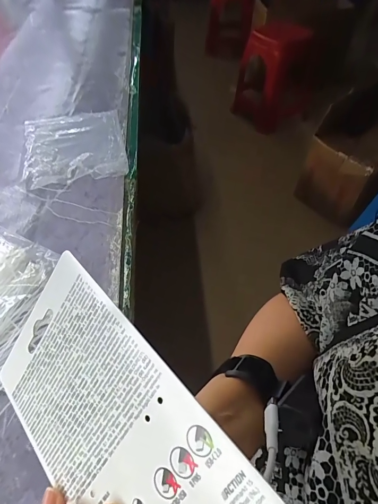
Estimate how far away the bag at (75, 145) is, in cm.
64.2
